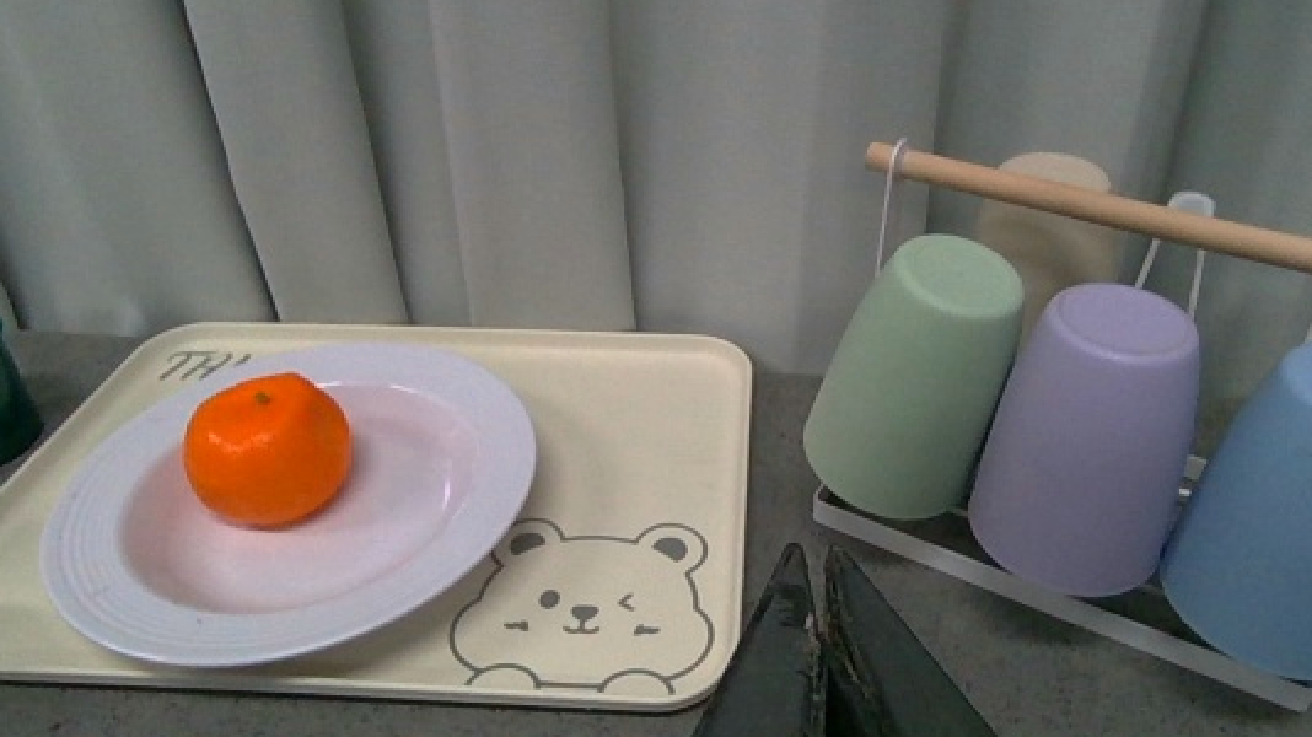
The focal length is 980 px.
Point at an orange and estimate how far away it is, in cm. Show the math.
Position in the image: (269, 443)
Edge pixels: (236, 387), (301, 517)
Size in pixels = √((301 − 236)² + (517 − 387)²) = 145 px
True size ≈ 7.0 cm
Distance from the camera = focal length × true size / size in pixels = 980 × 7.0 / 145 = 47.3 cm
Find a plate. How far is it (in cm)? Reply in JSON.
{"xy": [148, 573], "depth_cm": 43.0}
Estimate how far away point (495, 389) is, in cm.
52.8
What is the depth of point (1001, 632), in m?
0.435
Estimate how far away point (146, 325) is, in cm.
64.2
